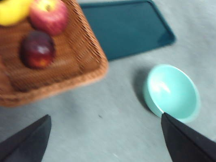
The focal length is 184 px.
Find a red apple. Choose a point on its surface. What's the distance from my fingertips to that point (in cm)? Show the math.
Where the fingertips would meet: pixel (108, 118), depth ~ 12.3 cm
Red apple: pixel (48, 13), depth ~ 32.9 cm
Forward = object depth - fingertip depth = 32.9 - 12.3 = 20.6 cm
Right of the fingertips ~ -10.4 cm
Down from the fingertips ~ -13.8 cm
Straight-line distance = sqrt(forward**2 + right**2 + down**2) = sqrt(20.6**2 + (-10.4)**2 + (-13.8)**2) = 26.9 cm
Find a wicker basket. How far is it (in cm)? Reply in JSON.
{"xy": [91, 54], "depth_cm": 35.5}
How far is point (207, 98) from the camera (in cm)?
48.2
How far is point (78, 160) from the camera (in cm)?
31.3
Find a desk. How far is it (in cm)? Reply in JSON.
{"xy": [108, 111], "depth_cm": 37.0}
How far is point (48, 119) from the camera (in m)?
0.118
